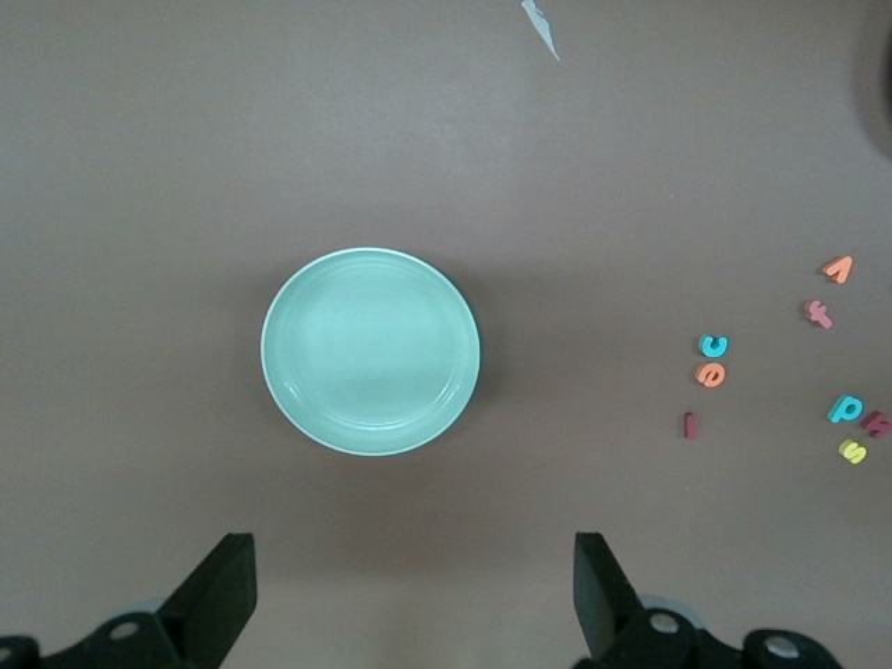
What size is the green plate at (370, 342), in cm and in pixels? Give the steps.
Real size ≈ 19.6 cm
Opposite edges: (261, 351), (478, 351)
Size in the image = 478 - 261 = 217 px
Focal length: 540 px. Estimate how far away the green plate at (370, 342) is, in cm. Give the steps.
Depth = focal length · real size / size in the image = 540 · 19.6 / 217 = 48.8 cm
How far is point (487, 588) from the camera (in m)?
0.595
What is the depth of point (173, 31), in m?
0.436
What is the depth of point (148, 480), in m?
0.541
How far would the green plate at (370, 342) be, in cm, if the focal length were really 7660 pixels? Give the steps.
Depth = focal length · real size / size in the image = 7660 · 19.6 / 217 = 691.9 cm
